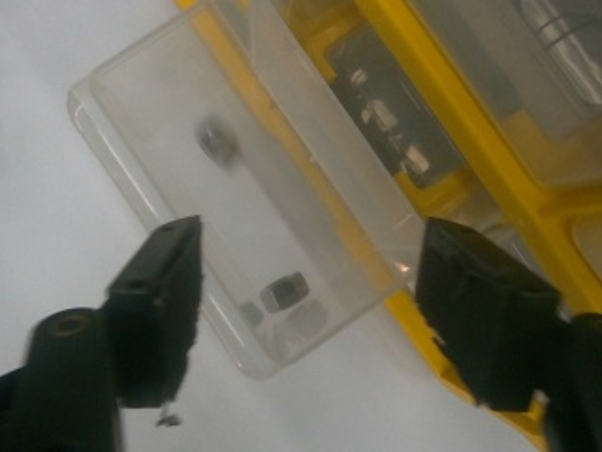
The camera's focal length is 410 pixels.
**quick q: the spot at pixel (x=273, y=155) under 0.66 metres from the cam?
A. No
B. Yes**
B

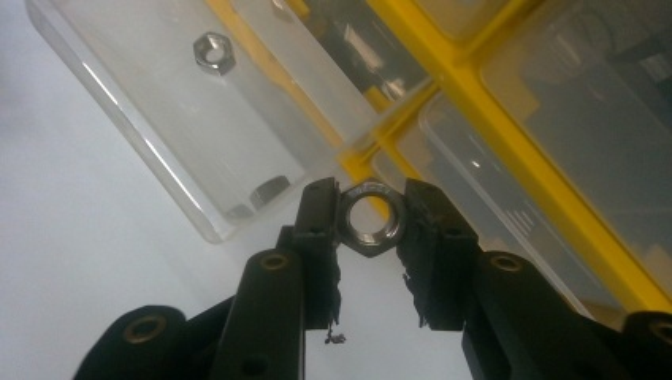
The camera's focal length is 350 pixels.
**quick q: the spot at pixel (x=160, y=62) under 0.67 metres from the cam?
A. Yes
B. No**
A

